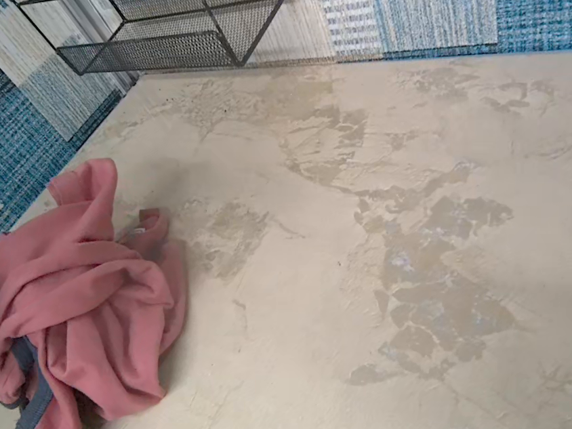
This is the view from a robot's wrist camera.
* **more distant of the spot at pixel 285,304 / the spot at pixel 235,129:** The spot at pixel 235,129.
* **more distant of the spot at pixel 387,292 / the spot at pixel 447,398:** The spot at pixel 387,292.
* **more distant of the spot at pixel 127,180 / the spot at pixel 298,133:** The spot at pixel 127,180.
* **distance from the spot at pixel 298,133 to the spot at pixel 387,292:** 9 inches.
